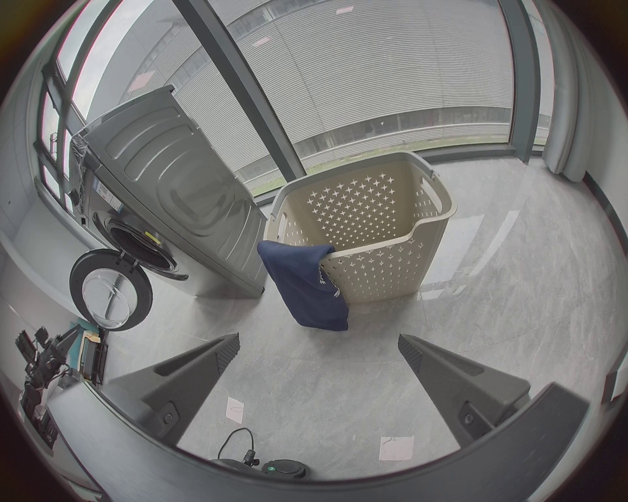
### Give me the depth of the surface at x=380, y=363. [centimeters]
around 42 centimeters

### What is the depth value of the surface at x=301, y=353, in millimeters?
around 522 millimeters

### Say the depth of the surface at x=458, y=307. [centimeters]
around 40 centimeters

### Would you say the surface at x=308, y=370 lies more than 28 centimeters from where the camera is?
yes

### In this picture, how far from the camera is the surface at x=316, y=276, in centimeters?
around 29 centimeters

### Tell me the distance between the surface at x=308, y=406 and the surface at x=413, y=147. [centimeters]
around 132 centimeters

